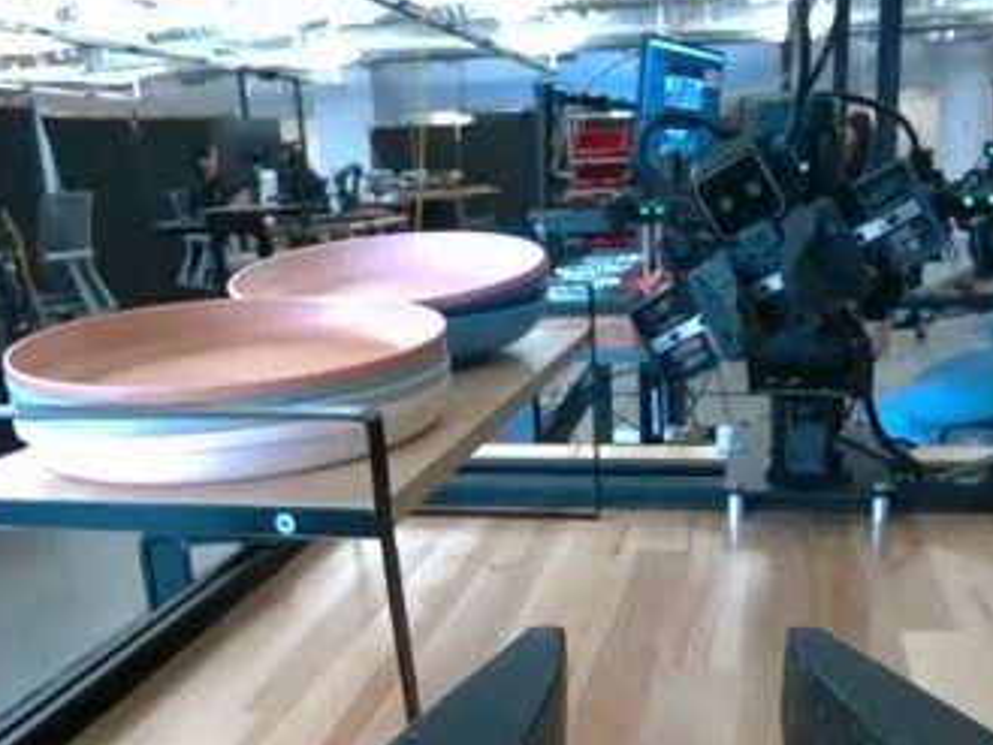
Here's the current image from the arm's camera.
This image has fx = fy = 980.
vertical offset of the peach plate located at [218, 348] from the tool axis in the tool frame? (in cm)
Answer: 4.0 centimeters down.
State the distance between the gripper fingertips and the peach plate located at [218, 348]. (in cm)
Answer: 44.6 centimeters.
